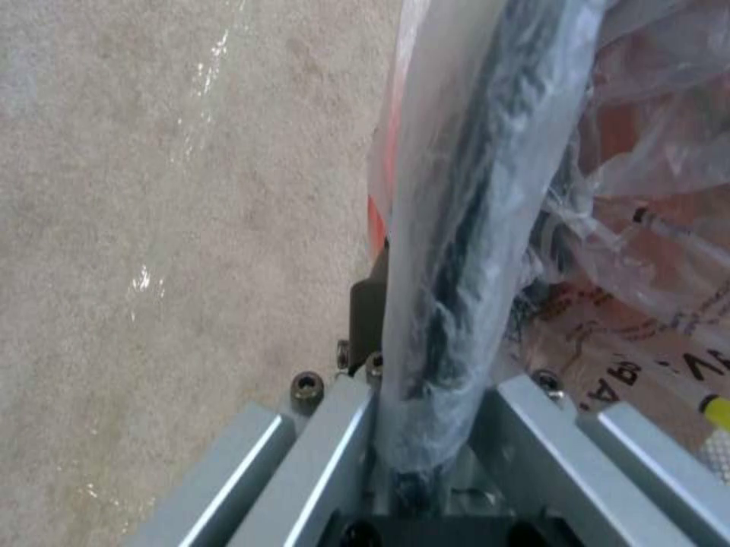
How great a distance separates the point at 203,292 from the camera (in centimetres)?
47.7

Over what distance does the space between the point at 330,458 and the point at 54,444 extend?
54.8 cm

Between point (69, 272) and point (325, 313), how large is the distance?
0.317 metres

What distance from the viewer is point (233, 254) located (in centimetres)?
48.3

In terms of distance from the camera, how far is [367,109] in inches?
20.08

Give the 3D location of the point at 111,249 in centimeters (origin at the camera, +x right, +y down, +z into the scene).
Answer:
(-31.3, -2.1, 45.8)

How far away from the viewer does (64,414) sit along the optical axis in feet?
1.482

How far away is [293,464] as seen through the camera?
0.233 ft

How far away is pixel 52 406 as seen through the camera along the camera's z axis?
450mm

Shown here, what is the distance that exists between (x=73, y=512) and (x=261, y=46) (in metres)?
0.504

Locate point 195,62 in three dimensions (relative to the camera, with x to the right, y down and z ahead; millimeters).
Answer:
(-214, -202, 471)

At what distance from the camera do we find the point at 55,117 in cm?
44.5

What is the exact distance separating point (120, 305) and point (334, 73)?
0.357 metres

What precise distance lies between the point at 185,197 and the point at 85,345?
0.602ft

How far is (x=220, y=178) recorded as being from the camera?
479 mm

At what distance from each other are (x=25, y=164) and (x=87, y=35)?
0.457ft

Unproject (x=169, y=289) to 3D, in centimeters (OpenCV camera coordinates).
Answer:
(-24.7, 1.6, 47.0)

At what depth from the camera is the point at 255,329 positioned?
489 millimetres
